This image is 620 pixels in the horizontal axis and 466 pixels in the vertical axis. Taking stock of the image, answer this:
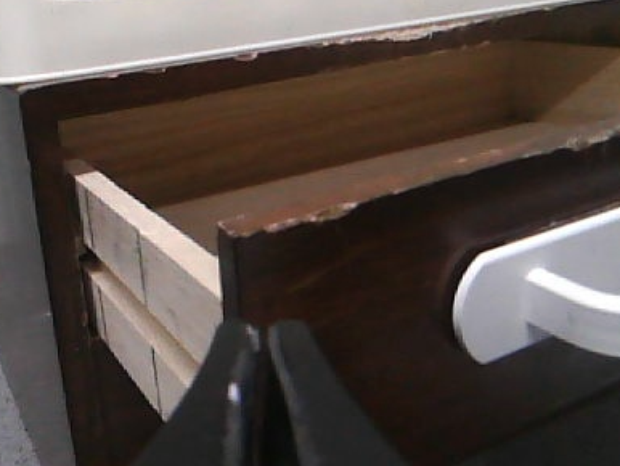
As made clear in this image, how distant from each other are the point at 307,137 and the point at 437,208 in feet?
0.794

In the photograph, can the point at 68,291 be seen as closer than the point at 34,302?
Yes

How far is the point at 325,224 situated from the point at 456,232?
0.037 m

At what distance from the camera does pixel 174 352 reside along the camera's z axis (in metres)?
0.227

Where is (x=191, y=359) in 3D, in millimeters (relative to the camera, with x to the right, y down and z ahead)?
(-32, 34, 220)

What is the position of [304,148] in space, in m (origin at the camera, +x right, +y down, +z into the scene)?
(-0.003, -0.045, 0.420)

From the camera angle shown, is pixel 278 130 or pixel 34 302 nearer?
pixel 34 302

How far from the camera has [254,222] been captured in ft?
0.541

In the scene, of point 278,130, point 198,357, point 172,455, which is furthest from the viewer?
point 278,130

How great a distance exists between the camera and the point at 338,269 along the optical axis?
0.572 ft

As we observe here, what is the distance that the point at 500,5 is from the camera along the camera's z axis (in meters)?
0.346

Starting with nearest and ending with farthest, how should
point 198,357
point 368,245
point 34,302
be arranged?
point 368,245 → point 198,357 → point 34,302

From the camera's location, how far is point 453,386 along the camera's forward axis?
0.662ft

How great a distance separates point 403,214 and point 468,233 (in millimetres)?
20

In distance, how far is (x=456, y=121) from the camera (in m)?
0.467

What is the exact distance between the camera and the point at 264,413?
0.332 ft

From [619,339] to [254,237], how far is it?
8.6 cm

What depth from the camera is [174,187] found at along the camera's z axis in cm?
38.8

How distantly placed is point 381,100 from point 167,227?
247 millimetres

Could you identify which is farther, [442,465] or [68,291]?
[68,291]

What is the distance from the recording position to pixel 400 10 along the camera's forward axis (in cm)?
32.1

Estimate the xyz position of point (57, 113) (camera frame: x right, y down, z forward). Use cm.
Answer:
(-8.4, -3.9, 25.6)

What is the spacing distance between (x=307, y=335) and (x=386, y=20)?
234 millimetres
